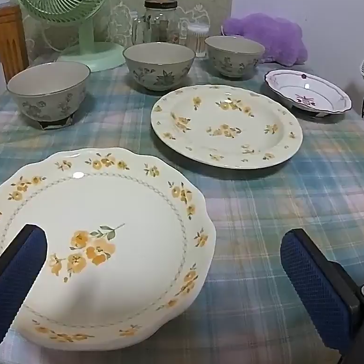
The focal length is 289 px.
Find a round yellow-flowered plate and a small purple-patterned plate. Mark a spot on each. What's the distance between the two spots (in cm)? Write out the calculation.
Round yellow-flowered plate: pixel (226, 125), depth ≈ 40.9 cm
Small purple-patterned plate: pixel (309, 96), depth ≈ 50.7 cm
Offset in the image plane ≈ 20.3 cm
Depth offset = 50.7 - 40.9 = 9.8 cm
Straight-line distance = √(offset in the image plane² + depth offset²) = √(20.3² + 9.8²) = 22.5 cm
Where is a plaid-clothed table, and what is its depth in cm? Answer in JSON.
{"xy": [325, 193], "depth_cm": 30.5}
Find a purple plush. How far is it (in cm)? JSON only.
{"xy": [273, 38], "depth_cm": 62.8}
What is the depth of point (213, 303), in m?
0.203
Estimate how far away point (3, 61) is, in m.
0.683
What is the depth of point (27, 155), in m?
0.348
